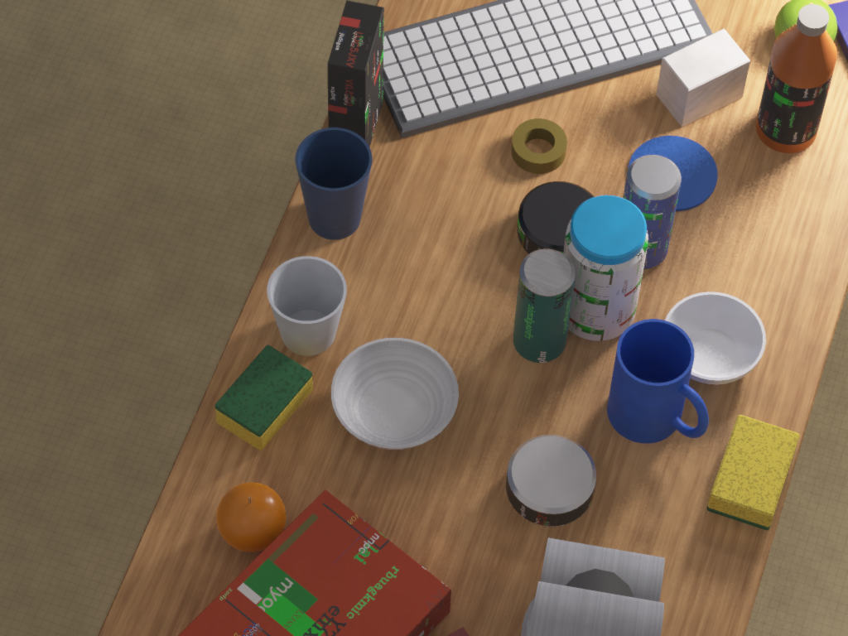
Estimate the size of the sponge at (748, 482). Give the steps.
Actual size: about 10.0 cm
Opposite edges: (736, 520), (768, 424)
Apparent size = sqrt((768 - 736)^2 + (520 - 424)^2) = 101 px
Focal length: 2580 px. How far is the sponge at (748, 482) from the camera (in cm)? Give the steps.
Distance from the camera = focal length * actual size / apparent size = 2580 * 10.0 / 101 = 255.4 cm
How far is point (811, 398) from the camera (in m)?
2.54
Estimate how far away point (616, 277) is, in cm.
245.9
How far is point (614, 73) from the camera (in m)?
2.73
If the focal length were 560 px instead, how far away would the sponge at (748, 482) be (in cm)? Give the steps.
Distance from the camera = focal length * actual size / apparent size = 560 * 10.0 / 101 = 55.4 cm
